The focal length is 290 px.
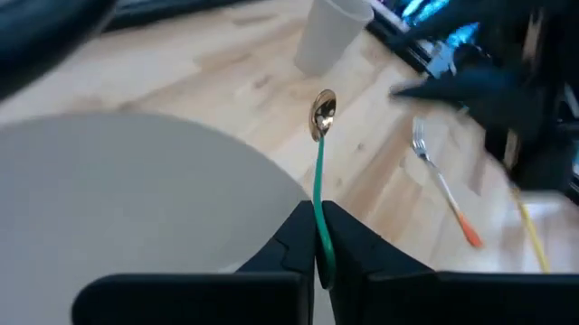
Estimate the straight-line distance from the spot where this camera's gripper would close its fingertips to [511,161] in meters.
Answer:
0.163

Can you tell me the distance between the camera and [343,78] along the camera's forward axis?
19.00 inches

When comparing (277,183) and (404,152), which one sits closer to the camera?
(277,183)

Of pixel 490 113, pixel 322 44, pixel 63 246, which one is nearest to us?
pixel 490 113

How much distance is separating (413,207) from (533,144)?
215 mm

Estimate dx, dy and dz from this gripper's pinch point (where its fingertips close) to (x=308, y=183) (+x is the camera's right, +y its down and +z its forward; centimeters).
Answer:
(1.0, 0.2, 22.1)

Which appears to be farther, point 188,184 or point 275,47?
point 275,47

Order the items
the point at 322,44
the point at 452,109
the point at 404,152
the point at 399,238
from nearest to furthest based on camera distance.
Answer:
the point at 399,238 < the point at 322,44 < the point at 404,152 < the point at 452,109

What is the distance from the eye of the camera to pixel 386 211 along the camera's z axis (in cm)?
35.6

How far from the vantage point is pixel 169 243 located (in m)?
0.236

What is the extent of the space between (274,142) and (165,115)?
121 mm

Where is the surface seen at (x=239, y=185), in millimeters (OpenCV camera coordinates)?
(-52, 20, 291)

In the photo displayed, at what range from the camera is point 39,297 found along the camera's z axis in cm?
18.7

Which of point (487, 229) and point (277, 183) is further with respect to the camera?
point (487, 229)

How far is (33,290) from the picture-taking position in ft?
0.616

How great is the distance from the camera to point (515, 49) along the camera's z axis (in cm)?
17.3

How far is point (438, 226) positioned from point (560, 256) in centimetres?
25.3

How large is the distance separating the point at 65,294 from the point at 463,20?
0.962 feet

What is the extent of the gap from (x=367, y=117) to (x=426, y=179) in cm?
12.5

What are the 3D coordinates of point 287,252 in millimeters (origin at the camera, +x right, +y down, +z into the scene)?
(-1, 20, 67)

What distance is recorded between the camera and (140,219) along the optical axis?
0.777 feet

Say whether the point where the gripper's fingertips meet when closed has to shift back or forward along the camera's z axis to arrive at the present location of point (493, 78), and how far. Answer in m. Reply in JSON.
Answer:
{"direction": "forward", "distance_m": 0.064}

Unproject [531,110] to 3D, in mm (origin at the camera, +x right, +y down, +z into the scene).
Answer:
(135, -31, 162)

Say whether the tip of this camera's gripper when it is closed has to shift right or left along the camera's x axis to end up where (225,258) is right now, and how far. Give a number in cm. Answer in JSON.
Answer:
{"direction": "left", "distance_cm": 6.6}

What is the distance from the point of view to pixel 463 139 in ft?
1.760

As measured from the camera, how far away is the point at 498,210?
45.8cm

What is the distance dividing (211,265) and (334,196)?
0.157m
